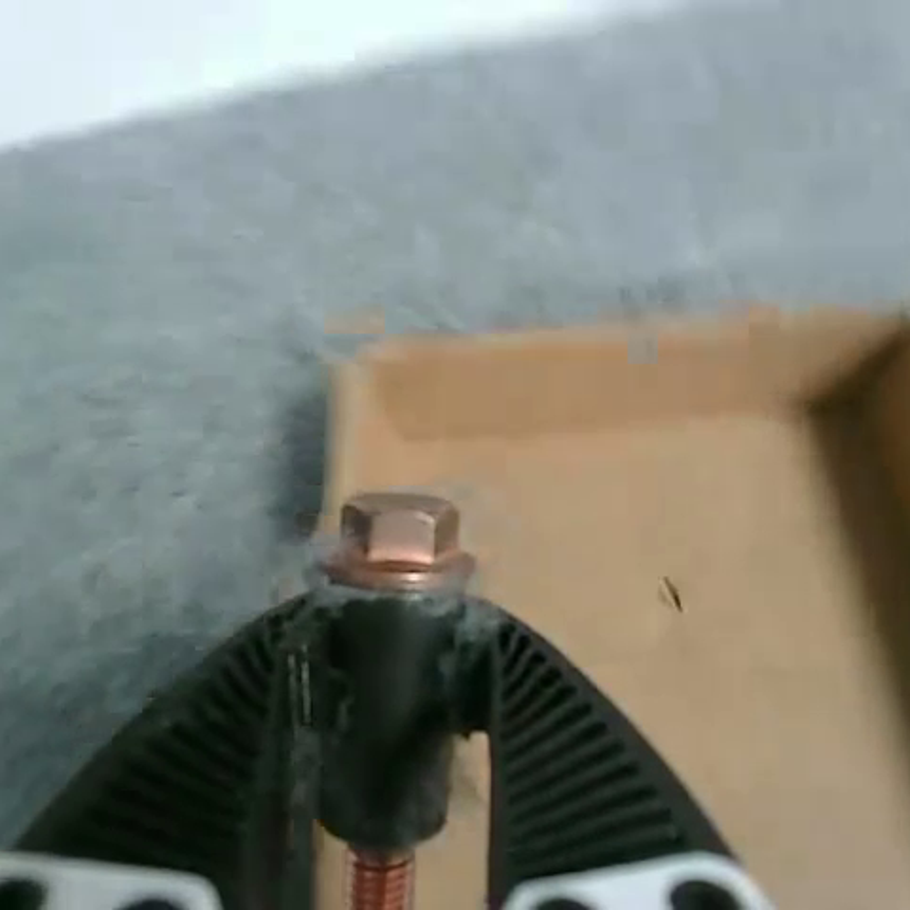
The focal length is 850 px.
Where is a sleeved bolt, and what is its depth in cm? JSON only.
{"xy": [402, 541], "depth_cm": 11.4}
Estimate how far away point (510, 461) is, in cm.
25.9
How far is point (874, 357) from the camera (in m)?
0.239
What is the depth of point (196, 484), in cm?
26.8
